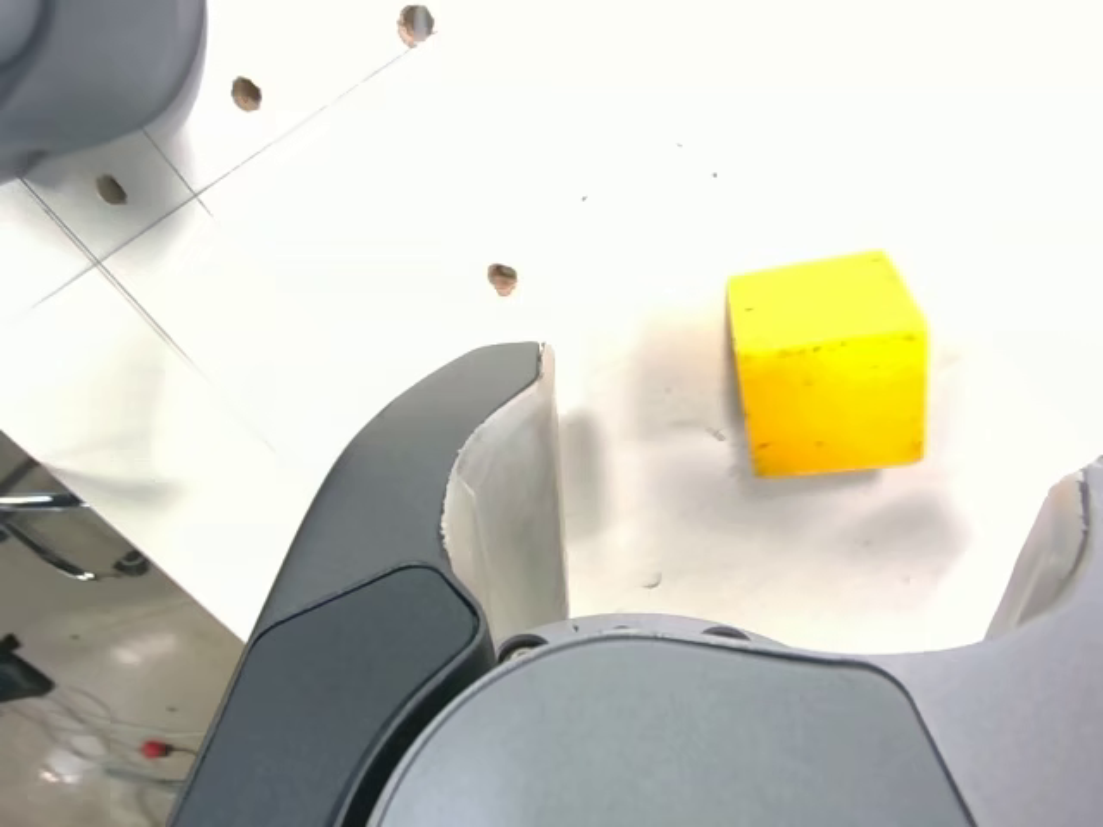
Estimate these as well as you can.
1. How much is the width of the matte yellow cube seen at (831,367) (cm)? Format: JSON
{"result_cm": 4.2}
